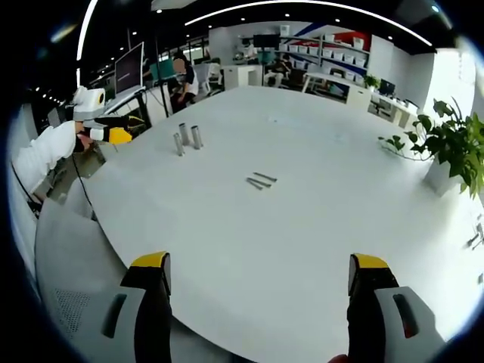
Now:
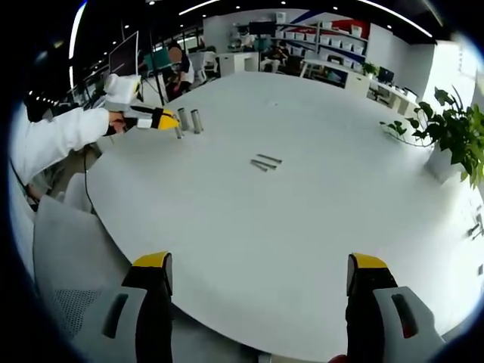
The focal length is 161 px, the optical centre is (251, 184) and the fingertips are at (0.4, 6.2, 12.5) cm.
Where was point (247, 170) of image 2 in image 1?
[243, 188]
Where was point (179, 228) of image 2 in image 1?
[177, 240]
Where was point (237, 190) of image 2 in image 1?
[232, 207]
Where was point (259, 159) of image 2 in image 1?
[254, 177]
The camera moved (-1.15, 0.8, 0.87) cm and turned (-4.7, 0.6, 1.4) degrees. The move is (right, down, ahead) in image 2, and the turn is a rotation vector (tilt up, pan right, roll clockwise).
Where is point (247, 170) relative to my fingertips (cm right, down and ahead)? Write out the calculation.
In image 1: (243, 188)
Lens distortion: small
With the camera's turn undone = (243, 188) rotated by (4.7, -0.6, -1.4) degrees = (241, 175)
Parallax in x = 241 - 247 = -6 px, too small to triangulate
Depth ≈ 29.9 cm
Right of the camera = (x - centre x) * depth / focal length = (247 - 251) * 29.9 / 161 = -0.7 cm
Down from the camera = (y - centre y) * depth / focal length = (170 - 184) * 29.9 / 161 = -2.6 cm
Offset = (right, down, depth) - fingertips = (-0.7, -2.6, 29.9) - (0.4, 6.2, 12.5) = (-1.1, -8.8, 17.4) cm
Between the fingers? no
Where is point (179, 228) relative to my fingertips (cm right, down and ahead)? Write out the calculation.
In image 1: (177, 240)
Lens distortion: too large to triangulate
Depth ≈ 22.4 cm
Right of the camera ≈ -11.1 cm
Down from the camera ≈ 6.8 cm
Offset = (right, down, depth) - fingertips = (-11.1, 6.8, 22.4) - (0.4, 6.2, 12.5) = (-11.5, 0.6, 9.9) cm
Between the fingers? no
